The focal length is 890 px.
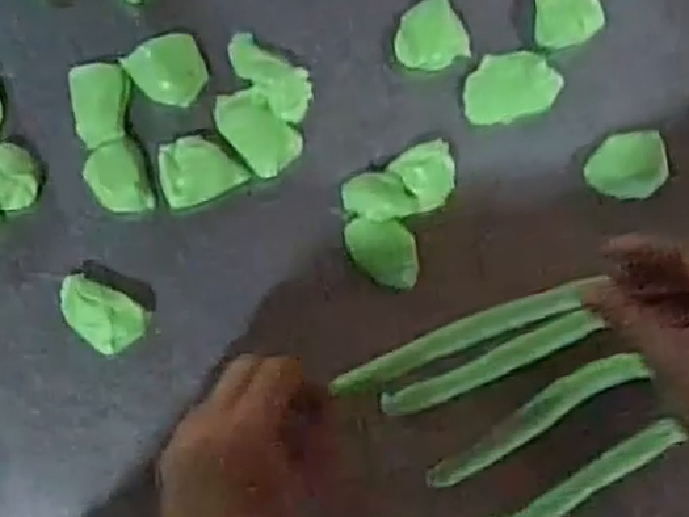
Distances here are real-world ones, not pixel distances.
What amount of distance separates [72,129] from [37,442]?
199 millimetres

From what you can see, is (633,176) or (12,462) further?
(633,176)

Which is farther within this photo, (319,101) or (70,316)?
(319,101)

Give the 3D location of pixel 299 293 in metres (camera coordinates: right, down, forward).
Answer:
(-0.029, 0.022, 0.567)

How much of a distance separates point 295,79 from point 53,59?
6.20 inches

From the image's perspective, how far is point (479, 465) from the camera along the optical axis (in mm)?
523

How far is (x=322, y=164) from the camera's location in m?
0.57

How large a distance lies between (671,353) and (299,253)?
0.727 ft

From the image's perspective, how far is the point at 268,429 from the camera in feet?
1.43

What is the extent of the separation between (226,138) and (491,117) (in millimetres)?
174

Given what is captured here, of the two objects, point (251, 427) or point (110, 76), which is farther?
point (110, 76)

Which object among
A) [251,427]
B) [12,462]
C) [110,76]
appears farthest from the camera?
[110,76]

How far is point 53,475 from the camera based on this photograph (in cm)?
49.6

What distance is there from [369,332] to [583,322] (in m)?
0.14

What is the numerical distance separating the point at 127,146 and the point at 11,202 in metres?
0.08

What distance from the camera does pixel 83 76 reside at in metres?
0.56

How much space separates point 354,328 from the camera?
574mm

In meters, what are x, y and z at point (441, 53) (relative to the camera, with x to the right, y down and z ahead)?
(0.062, -0.134, 0.597)

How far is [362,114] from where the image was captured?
585mm

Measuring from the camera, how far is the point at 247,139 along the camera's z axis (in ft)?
1.84

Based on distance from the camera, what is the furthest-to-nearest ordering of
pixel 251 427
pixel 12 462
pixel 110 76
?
pixel 110 76
pixel 12 462
pixel 251 427

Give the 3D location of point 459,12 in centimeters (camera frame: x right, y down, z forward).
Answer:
(7.7, -16.6, 61.9)

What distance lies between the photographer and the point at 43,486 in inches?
19.41
